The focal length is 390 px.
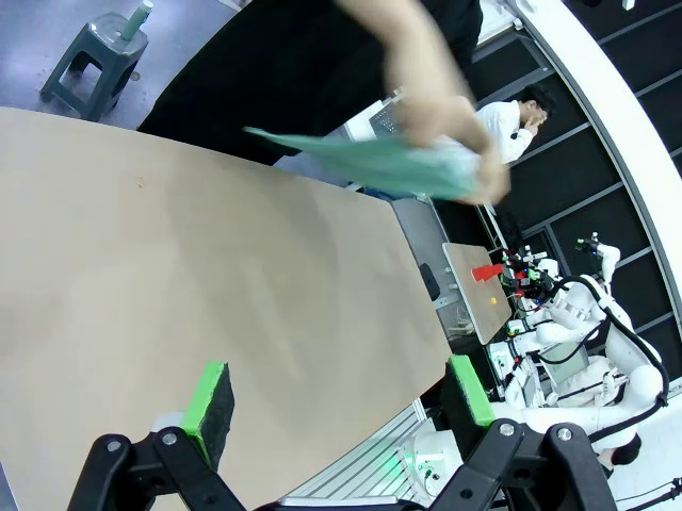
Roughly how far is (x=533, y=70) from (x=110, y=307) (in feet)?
15.266

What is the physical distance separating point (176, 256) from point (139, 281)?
0.079 meters

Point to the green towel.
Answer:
[372,165]

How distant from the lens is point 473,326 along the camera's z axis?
6.710 ft

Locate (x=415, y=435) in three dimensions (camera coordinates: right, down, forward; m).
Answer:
(0.222, 0.519, 1.060)

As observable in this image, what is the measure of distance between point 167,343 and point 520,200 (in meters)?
4.116

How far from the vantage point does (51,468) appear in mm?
263

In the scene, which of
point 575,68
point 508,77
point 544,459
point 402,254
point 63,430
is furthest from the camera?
point 508,77

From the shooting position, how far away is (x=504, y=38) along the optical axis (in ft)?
12.426

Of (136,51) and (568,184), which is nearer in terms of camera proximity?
(136,51)

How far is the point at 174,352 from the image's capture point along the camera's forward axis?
452 mm

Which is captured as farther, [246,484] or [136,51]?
[136,51]

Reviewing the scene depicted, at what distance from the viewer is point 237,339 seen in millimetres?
545

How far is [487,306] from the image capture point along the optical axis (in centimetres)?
219.6

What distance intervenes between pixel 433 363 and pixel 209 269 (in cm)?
71.5

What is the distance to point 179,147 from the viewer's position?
2.000 ft

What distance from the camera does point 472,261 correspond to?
7.638ft

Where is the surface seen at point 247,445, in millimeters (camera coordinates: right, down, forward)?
(-125, 248, 472)
